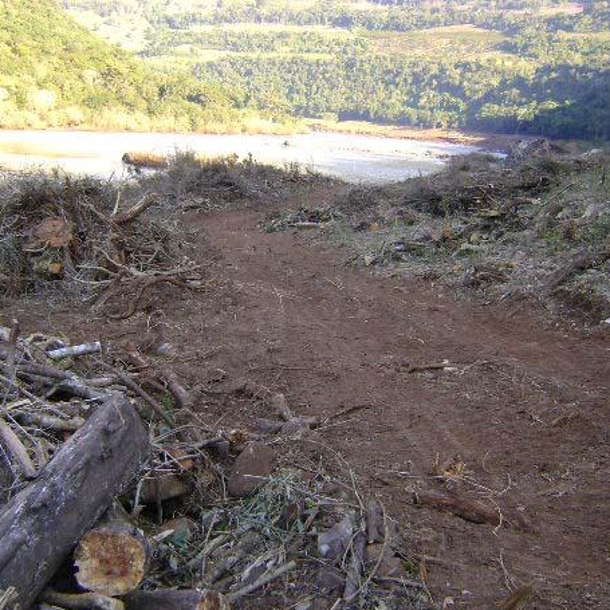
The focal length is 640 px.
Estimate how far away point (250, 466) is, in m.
3.34
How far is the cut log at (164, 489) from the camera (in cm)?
308.8
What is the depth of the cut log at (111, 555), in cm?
225.4
